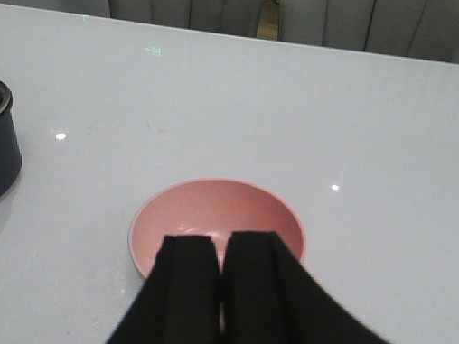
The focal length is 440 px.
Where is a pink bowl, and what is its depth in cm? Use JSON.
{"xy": [214, 208], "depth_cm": 40.4}
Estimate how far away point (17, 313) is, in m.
0.345
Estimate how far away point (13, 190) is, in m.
0.468
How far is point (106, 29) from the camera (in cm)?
91.0
